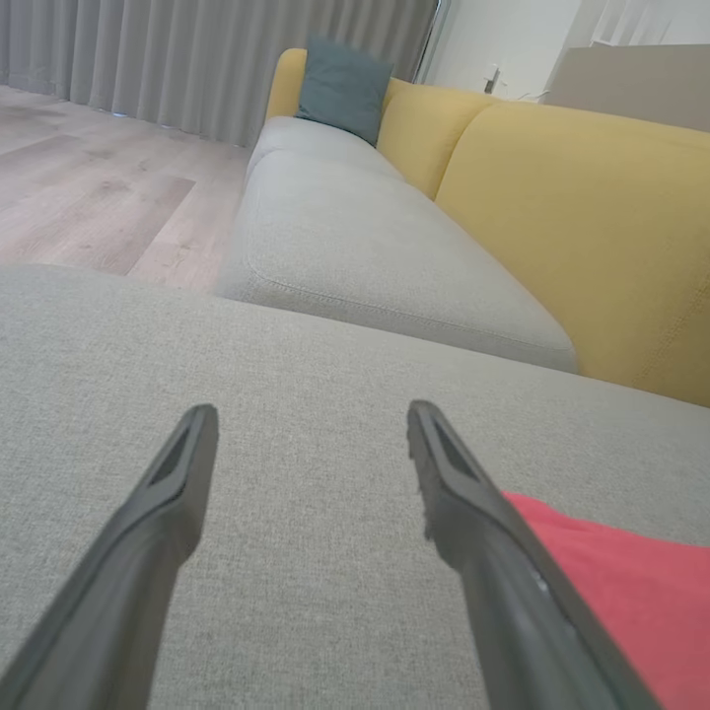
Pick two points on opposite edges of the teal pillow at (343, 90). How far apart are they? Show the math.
Actual size ≈ 43.0 cm
Edge pixels: (305, 76), (382, 104)
Size in pixels = √((382 - 305)² + (104 - 76)²) = 82 px
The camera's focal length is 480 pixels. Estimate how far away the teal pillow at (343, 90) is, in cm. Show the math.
Depth = focal length × actual size / size in pixels = 480 × 43.0 / 82 = 251.7 cm
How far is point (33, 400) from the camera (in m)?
0.284
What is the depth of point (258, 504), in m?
0.258
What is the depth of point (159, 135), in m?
3.036
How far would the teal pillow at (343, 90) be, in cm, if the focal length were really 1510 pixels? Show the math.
Depth = focal length × actual size / size in pixels = 1510 × 43.0 / 82 = 791.8 cm
